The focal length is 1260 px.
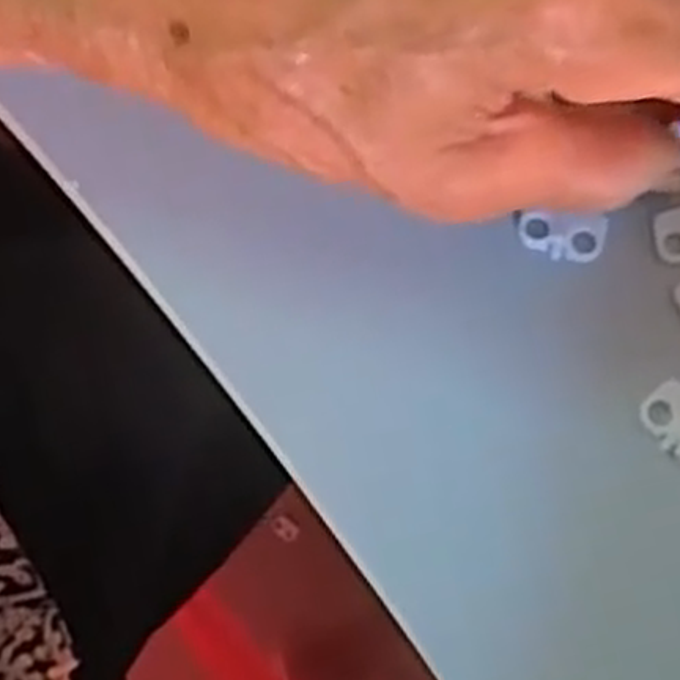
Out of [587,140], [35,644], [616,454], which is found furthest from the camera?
[35,644]

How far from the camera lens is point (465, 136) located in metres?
0.221

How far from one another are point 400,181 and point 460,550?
0.080 m

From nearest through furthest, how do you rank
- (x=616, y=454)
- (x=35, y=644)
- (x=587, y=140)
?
(x=587, y=140)
(x=616, y=454)
(x=35, y=644)

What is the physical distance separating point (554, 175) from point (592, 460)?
0.061 meters

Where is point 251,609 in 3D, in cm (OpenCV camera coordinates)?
(-6.3, 19.6, 94.5)

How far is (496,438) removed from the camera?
0.261 m

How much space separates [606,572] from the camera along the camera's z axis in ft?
0.827

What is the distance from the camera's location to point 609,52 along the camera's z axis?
0.656ft

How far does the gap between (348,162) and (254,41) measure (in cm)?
2.8

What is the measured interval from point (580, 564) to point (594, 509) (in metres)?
0.011

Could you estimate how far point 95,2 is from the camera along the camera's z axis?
0.706 ft

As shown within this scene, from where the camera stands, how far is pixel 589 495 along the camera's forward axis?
0.837 feet

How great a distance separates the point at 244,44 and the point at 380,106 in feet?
0.081

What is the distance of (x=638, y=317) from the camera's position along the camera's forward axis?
25.8cm

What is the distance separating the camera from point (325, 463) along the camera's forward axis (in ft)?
0.874

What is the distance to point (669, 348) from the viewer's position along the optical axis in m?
0.256

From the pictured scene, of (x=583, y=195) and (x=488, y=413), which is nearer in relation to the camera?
(x=583, y=195)

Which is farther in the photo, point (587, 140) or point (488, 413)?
point (488, 413)

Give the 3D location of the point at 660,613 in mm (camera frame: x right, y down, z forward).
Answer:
(63, 54, 248)

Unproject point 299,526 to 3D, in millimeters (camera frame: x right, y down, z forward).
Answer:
(-28, 138, 954)

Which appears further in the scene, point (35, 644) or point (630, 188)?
point (35, 644)

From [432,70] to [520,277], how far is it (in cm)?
6.9
